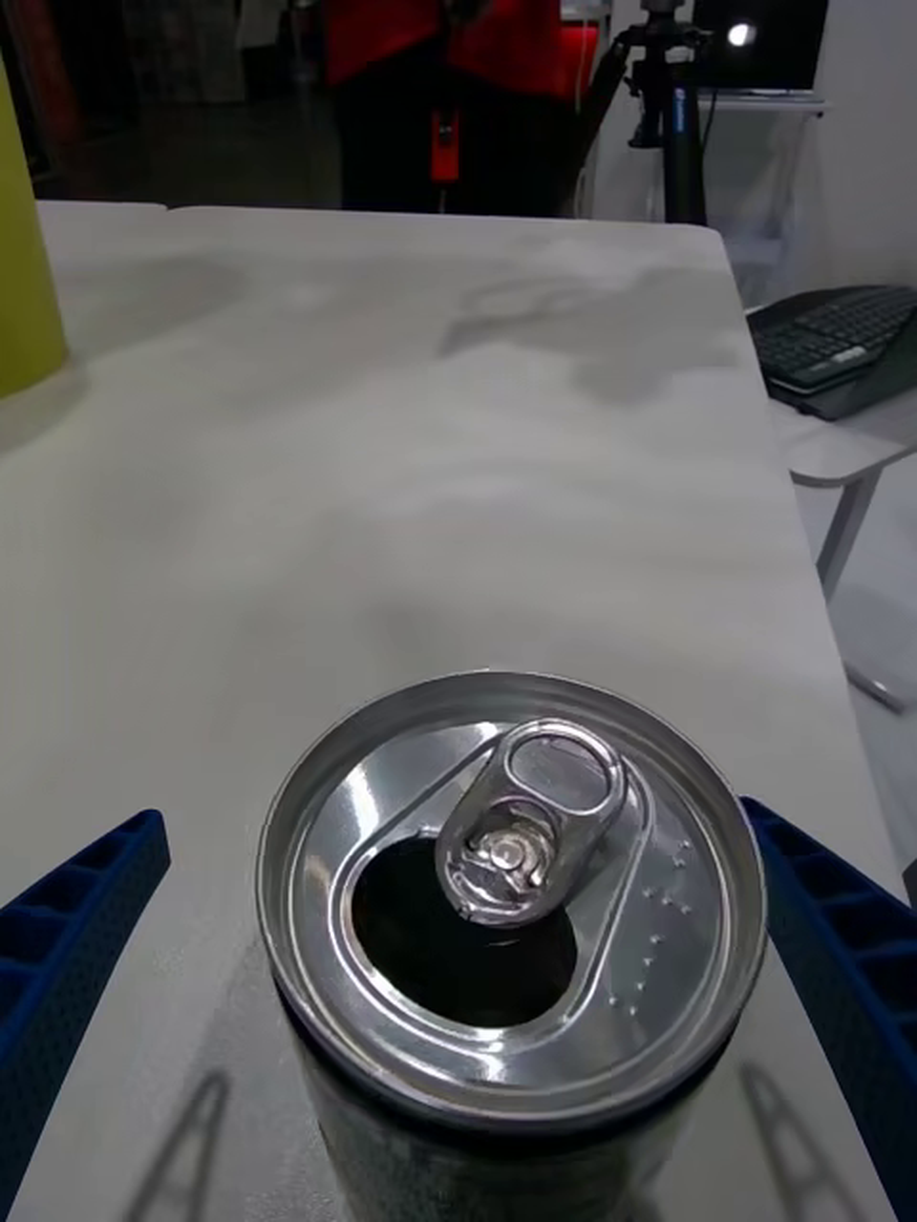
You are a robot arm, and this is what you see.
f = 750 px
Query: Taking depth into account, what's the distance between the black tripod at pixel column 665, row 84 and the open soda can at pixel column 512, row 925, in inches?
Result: 52.2 inches.
